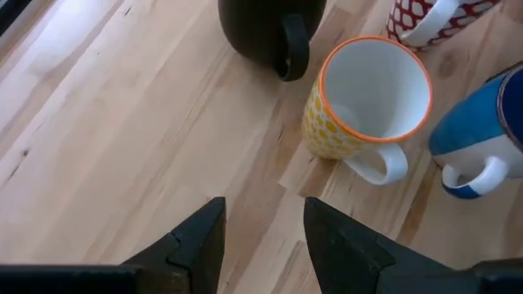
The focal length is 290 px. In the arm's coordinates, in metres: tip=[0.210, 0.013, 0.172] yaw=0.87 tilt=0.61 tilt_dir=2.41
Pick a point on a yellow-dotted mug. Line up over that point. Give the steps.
Yellow-dotted mug: pixel (364, 97)
Spot straight below the gripper: (250, 227)
Error right in the picture ≈ 0.111 m
Error up in the picture ≈ 0.121 m
Picture right, in the arm's axes = (cos(yaw), sin(yaw)) = (cos(0.87), sin(0.87)) = (0.645, 0.764)
Picture up, in the arm's axes = (-sin(yaw), cos(yaw)) = (-0.764, 0.645)
Move = error right × picture right + error up × picture up = 0.111 × (0.645, 0.764) + 0.121 × (-0.764, 0.645) = (-0.021, 0.163) m
Goal = tip + move = (0.210, 0.013) + (-0.021, 0.163) = (0.189, 0.176) m
Distance to move = √((-0.021)² + 0.163²) = 0.164 m
Lined up before the move (within 0.02 m)? 0.164 ≥ 0.02, so no
